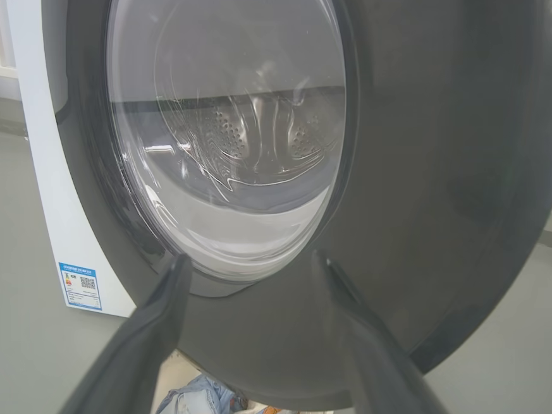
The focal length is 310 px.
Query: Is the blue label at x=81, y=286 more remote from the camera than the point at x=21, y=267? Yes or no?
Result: no
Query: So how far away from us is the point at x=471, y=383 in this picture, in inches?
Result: 25.3in, roughly.
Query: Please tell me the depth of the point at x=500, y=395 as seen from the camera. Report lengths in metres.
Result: Looks like 0.631m.
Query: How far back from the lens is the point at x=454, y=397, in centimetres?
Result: Roughly 60.8cm from the viewpoint.
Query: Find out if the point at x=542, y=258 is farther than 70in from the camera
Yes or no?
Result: no
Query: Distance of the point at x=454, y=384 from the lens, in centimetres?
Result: It's 63.3cm away.
